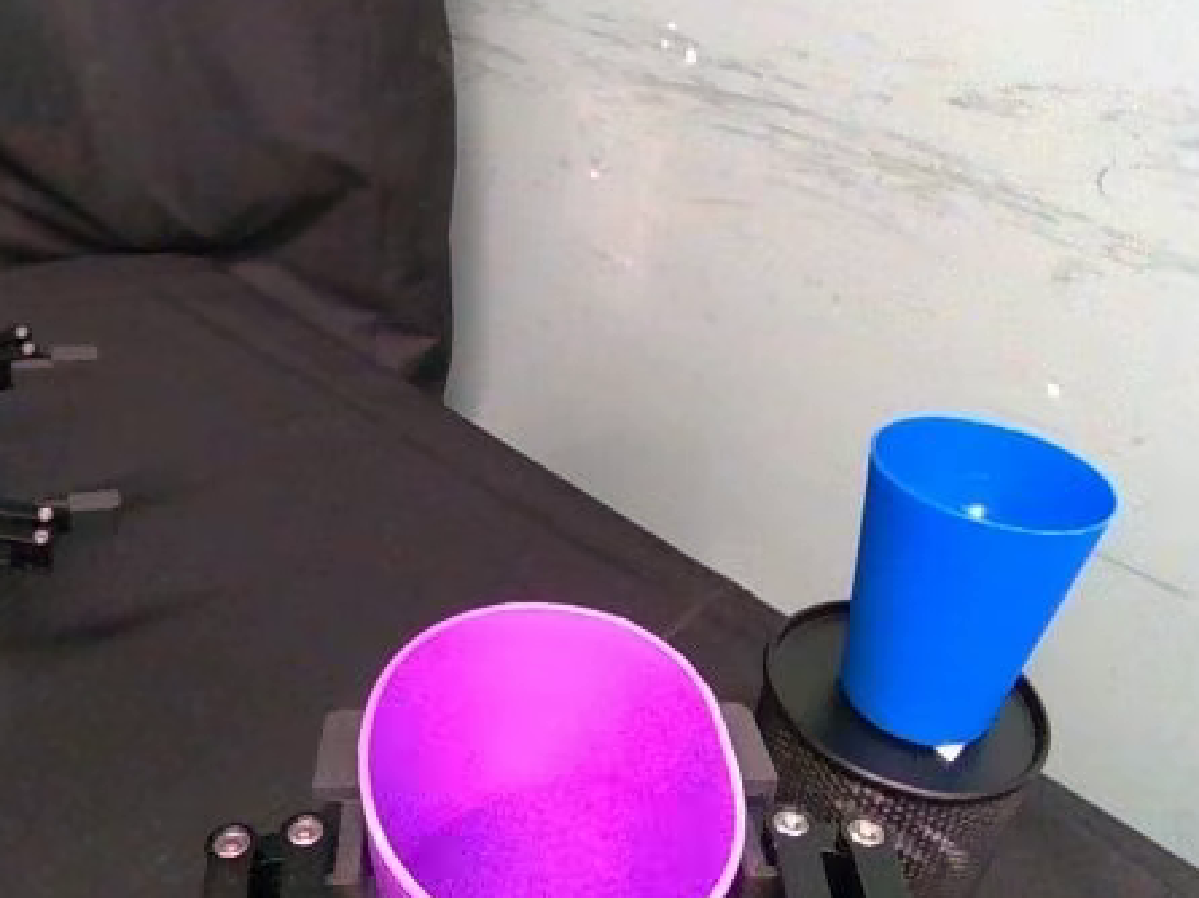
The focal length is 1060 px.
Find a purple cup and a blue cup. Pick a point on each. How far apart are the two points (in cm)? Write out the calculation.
Purple cup: at (549, 767), depth ≈ 17.1 cm
Blue cup: at (955, 633), depth ≈ 28.2 cm
Offset in the image plane ≈ 11.8 cm
Depth offset = 28.2 - 17.1 = 11.1 cm
Distance = √(offset in the image plane² + depth offset²) = √(11.8² + 11.1²) = 16.2 cm
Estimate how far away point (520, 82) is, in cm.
93.7
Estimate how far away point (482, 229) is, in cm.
103.4
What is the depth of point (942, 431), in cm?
31.5
